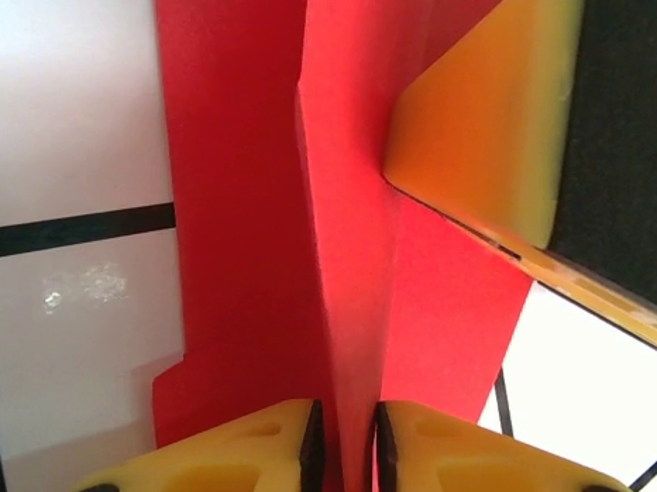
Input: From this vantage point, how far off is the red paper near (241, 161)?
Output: 96 mm.
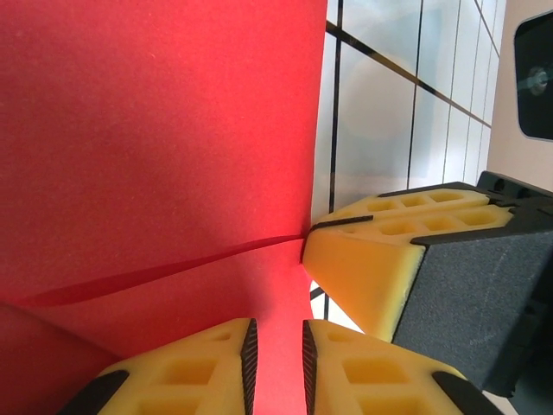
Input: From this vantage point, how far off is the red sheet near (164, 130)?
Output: 74 mm.
